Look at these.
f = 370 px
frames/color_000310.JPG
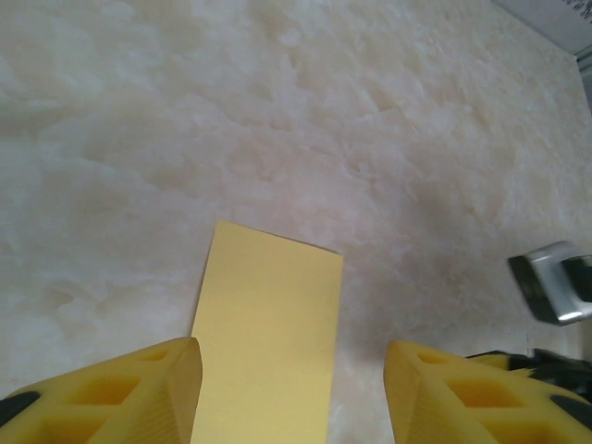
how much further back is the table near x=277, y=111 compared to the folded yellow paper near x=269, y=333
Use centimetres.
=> 4.8 centimetres.
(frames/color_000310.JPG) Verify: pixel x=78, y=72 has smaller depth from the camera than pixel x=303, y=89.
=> Yep.
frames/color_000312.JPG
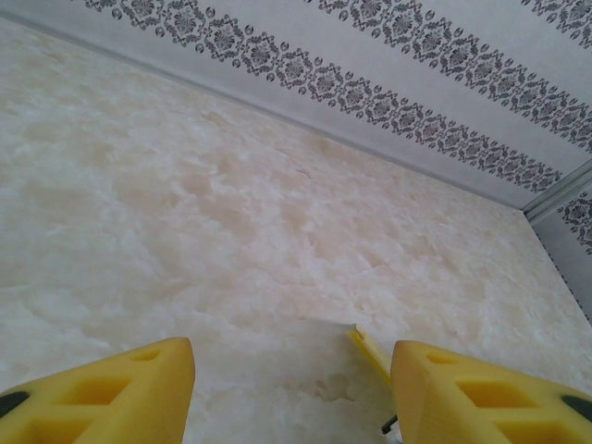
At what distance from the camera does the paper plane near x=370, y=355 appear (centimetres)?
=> 39.9 centimetres.
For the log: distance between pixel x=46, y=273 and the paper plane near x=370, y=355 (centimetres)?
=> 32.7 centimetres.
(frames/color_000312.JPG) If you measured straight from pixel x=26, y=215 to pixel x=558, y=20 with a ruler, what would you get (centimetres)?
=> 76.4 centimetres.
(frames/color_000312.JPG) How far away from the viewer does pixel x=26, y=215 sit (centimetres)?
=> 33.0 centimetres.
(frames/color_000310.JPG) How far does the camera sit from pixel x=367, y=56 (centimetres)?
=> 35.3 centimetres.
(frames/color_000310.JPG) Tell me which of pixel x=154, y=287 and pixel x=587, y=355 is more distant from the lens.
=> Pixel x=587, y=355.
